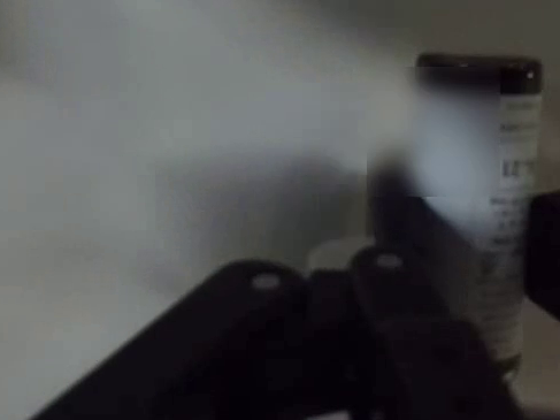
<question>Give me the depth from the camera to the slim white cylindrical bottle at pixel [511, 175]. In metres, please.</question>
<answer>0.157m</answer>
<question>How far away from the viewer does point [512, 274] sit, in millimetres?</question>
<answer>162mm</answer>
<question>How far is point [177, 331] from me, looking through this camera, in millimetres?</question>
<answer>110mm</answer>
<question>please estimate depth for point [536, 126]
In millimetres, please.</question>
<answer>158mm</answer>
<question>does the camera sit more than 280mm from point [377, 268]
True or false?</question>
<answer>false</answer>
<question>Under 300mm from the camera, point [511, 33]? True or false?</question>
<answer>true</answer>
